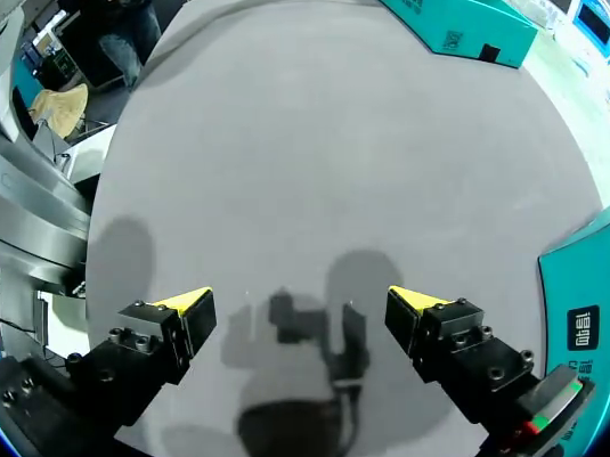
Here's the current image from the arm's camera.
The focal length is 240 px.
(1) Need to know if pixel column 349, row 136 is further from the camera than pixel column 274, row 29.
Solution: Nope
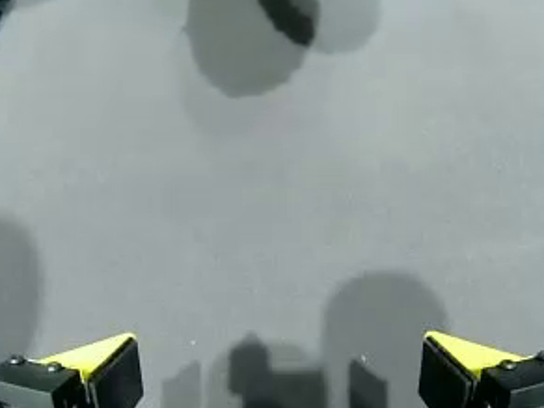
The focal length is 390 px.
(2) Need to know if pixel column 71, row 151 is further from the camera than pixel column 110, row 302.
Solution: Yep
